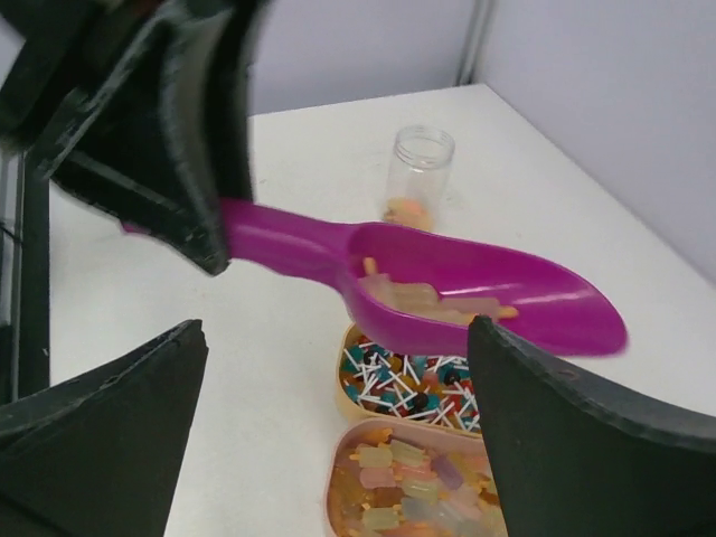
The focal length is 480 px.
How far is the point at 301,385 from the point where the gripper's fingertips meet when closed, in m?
0.304

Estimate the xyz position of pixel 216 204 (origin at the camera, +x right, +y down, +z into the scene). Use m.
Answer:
(-0.058, -0.026, 0.197)

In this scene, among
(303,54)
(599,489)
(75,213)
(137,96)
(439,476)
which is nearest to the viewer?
(599,489)

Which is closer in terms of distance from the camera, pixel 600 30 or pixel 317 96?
pixel 600 30

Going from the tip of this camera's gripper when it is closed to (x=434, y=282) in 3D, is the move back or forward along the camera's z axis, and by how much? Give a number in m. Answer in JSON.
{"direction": "forward", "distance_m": 0.076}

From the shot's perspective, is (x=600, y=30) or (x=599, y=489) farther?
(x=600, y=30)

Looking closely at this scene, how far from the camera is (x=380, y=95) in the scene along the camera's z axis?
2.838 ft

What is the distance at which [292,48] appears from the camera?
29.37 inches

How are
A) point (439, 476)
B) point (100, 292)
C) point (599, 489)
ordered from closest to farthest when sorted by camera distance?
point (599, 489) < point (439, 476) < point (100, 292)

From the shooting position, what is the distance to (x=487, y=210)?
0.624 meters

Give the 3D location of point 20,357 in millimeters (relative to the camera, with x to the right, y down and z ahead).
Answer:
(-322, 85, 444)

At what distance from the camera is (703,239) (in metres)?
0.574

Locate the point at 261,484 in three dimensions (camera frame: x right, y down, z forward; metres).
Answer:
(-0.077, 0.171, 0.376)

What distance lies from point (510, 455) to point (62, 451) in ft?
0.308

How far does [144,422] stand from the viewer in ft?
0.329

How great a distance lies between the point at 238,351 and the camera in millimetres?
454

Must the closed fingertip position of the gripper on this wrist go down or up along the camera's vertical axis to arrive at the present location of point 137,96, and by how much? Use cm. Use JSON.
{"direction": "up", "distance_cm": 7.5}

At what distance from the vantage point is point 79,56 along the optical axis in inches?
5.67

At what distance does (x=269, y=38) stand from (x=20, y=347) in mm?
537

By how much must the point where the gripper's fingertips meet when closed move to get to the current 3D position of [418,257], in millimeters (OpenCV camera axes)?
(35, -24, 76)

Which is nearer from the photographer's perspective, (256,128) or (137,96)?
(137,96)

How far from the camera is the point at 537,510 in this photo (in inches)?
3.96

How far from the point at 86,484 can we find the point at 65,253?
52.6 centimetres

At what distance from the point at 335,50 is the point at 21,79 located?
27.31 inches

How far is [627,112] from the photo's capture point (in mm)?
626

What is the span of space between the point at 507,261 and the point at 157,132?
15.6 cm

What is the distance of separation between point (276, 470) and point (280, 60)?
2.005ft
